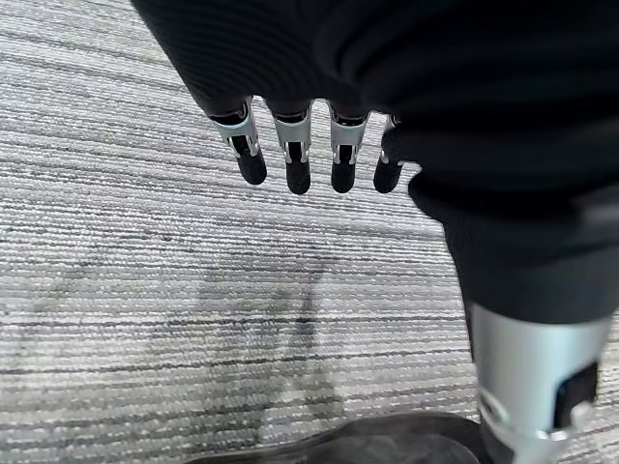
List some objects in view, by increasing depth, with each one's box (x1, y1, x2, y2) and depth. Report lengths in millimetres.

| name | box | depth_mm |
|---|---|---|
| black plastic part | [553, 362, 599, 429] | 64 |
| black plastic part | [232, 136, 267, 185] | 163 |
| black plastic part | [286, 142, 310, 194] | 174 |
| black plastic part | [332, 145, 356, 193] | 178 |
| black plastic part | [373, 159, 402, 193] | 179 |
| black plastic part | [190, 412, 491, 464] | 185 |

